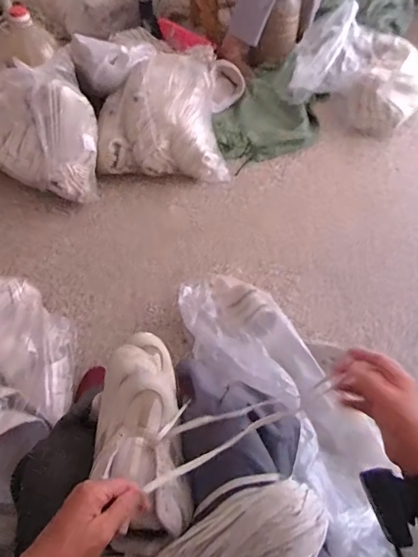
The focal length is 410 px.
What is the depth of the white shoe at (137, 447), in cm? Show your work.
Opposite edges: (145, 332), (174, 537)
Actual size across the line of sight ~ 29.1 cm
Size in pixels = sqrt((174 - 145)**2 + (537 - 332)**2) = 207 px
Depth = focal length * actual size / size in pixels = 410 * 29.1 / 207 = 57.6 cm
